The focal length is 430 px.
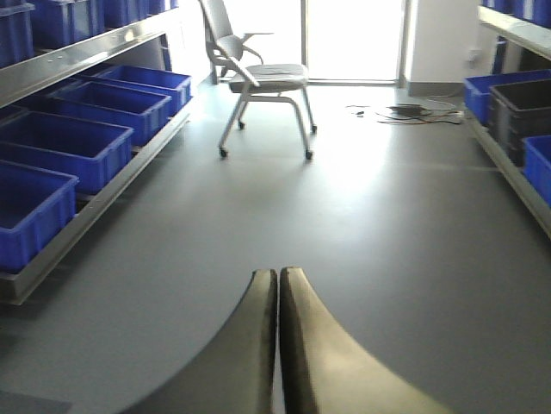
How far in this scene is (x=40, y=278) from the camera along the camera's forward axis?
4.585 ft

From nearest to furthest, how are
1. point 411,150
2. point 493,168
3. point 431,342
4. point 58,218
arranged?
point 431,342 → point 58,218 → point 493,168 → point 411,150

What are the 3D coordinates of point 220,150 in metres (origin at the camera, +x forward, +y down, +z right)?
(2.570, -0.260, -0.320)

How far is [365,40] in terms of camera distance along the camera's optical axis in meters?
3.810

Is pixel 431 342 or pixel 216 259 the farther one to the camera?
pixel 216 259

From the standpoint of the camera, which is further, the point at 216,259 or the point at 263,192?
the point at 263,192

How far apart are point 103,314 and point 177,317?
25.5 cm

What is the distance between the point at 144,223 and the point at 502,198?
5.439 feet

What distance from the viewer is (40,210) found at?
1329 mm

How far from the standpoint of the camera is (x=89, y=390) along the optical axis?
1.191m

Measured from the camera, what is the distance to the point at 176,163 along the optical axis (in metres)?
2.487

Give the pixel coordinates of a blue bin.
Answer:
(65, 147)

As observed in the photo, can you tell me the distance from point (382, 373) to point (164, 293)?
1545 mm

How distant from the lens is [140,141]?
211.4cm

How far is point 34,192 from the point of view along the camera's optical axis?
154.2cm

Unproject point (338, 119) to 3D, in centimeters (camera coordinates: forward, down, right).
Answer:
(304.7, -52.9, 46.3)

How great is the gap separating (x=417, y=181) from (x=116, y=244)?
1.476m

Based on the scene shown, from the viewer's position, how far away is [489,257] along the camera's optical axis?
5.366ft
